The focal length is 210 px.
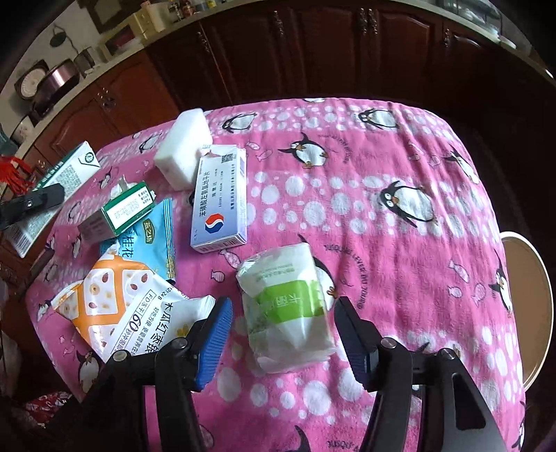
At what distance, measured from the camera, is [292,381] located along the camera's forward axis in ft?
0.39

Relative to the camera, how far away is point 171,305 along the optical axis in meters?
0.14

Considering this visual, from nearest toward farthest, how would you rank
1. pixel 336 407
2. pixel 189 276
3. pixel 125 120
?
1. pixel 336 407
2. pixel 189 276
3. pixel 125 120

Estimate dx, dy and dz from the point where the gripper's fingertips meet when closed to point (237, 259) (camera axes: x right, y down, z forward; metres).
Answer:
(-0.035, -0.026, 0.042)

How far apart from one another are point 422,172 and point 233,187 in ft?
0.60

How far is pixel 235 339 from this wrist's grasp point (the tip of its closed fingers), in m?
0.04

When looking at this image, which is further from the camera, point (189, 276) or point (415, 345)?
point (189, 276)

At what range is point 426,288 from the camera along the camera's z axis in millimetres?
125

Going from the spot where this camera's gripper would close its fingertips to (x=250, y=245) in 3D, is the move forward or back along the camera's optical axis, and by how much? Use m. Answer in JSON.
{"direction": "forward", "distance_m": 0.045}

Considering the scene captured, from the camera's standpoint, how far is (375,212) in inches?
6.36

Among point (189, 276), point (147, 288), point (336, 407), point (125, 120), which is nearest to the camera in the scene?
point (336, 407)

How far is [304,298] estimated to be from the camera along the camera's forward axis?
113 millimetres

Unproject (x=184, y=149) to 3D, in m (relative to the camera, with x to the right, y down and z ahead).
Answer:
(-0.096, -0.098, 0.186)

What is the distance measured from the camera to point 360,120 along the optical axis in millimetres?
217

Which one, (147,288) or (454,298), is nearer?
(454,298)

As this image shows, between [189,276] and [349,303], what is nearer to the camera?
[349,303]

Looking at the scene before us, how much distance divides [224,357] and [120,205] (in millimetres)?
141

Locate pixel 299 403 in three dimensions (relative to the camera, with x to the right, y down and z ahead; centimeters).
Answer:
(1.2, 9.9, 11.0)

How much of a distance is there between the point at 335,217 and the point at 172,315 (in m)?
0.15

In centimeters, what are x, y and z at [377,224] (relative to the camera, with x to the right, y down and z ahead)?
(7.7, -1.7, 15.6)

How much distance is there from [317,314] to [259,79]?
124.3 cm

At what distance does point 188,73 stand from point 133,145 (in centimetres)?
96.0

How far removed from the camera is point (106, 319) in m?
0.11

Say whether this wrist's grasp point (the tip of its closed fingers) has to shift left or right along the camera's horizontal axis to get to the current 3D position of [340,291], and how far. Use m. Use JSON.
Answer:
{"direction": "right", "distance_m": 0.041}

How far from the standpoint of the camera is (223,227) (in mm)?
167

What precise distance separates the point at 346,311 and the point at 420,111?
308mm

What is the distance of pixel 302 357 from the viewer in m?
0.10
